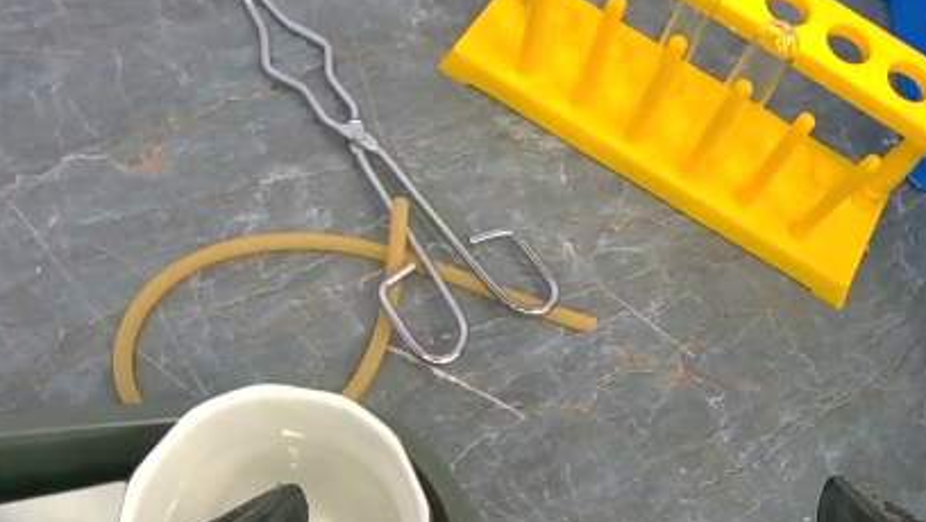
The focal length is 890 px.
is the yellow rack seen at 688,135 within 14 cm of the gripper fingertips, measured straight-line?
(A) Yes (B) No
B
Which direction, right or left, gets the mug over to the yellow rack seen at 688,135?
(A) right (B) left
A
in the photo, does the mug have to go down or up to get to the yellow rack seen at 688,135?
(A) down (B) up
B
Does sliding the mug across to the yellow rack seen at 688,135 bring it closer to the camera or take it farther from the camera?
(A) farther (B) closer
A
